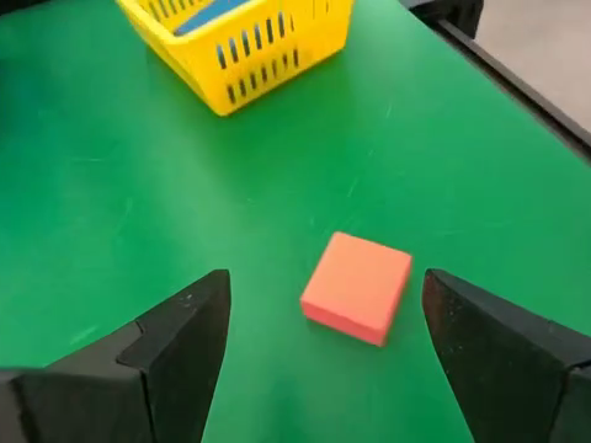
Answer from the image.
Q: Within 0.036 m, is the end effector aimed at the yellow tray seen at (238, 36)? (Y/N)
A: N
